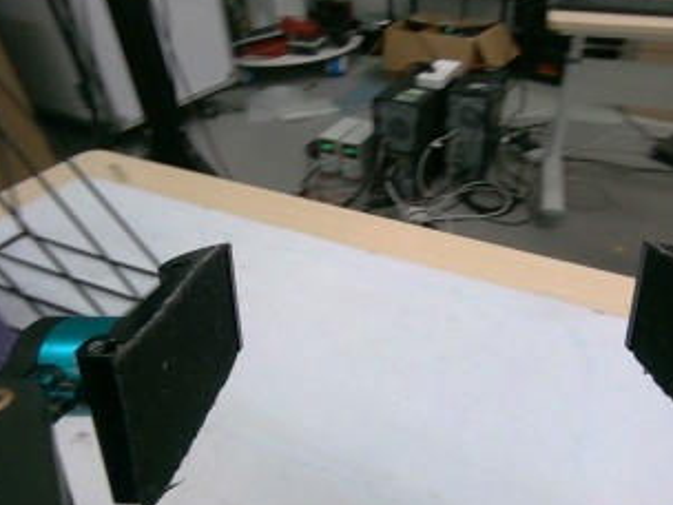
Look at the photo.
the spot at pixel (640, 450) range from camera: 10.9 inches
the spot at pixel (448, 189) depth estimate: 67.7 inches
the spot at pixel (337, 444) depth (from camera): 11.9 inches
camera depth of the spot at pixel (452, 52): 87.9 inches
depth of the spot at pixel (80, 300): 17.0 inches
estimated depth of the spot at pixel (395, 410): 12.5 inches
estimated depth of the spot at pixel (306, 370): 13.8 inches
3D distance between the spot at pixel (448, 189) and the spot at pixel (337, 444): 59.6 inches
